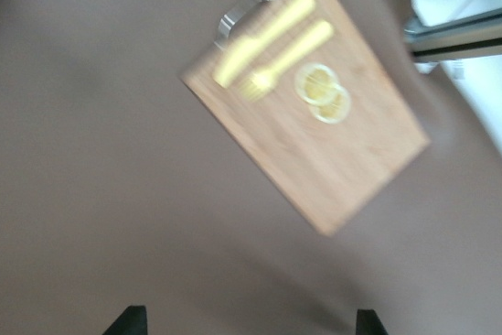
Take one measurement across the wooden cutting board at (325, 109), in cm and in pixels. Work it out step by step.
Real size ≈ 33.5 cm
Edge pixels: (248, 22), (388, 181)
Size in the image = √((388 − 248)² + (181 − 22)²) = 212 px
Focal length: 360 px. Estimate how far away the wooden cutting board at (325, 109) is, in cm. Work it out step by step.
Distance from the camera = focal length × real size ÷ size in the image = 360 × 33.5 ÷ 212 = 56.9 cm
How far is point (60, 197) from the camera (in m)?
0.490
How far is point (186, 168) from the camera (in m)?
0.523
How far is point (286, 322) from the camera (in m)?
0.636
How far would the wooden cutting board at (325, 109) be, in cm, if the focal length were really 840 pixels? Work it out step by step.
Distance from the camera = focal length × real size ÷ size in the image = 840 × 33.5 ÷ 212 = 132.7 cm
